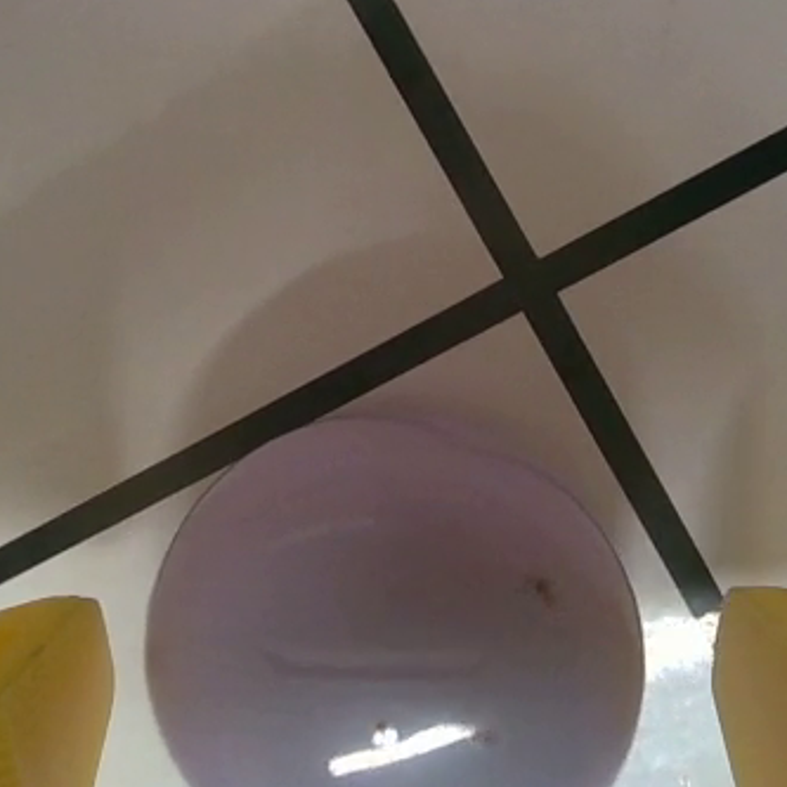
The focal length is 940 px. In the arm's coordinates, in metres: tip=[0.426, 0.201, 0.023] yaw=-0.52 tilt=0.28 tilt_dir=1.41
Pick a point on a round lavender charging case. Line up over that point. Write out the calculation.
Round lavender charging case: pixel (398, 634)
Where the gripper would land: (410, 640)
Offset right in the image: about 0.000 m
Offset up in the image: about 0.007 m
Image right, in the arm's axes = (cos(yaw), sin(yaw)) = (cos(-0.52), sin(-0.52)) = (0.868, -0.497)
Image up, in the arm's axes = (-sin(yaw), cos(yaw)) = (0.497, 0.868)
Move = offset right * image right + offset up * image up = 0.000 * (0.868, -0.497) + 0.007 * (0.497, 0.868) = (0.003, 0.006) m
Target = tip + move = (0.426, 0.201) + (0.003, 0.006) = (0.429, 0.207) m
Distance to move = sqrt(0.003^2 + 0.006^2) = 0.007 m
Lined up to begin with (within 0.02 m)? 0.007 < 0.02, so yes
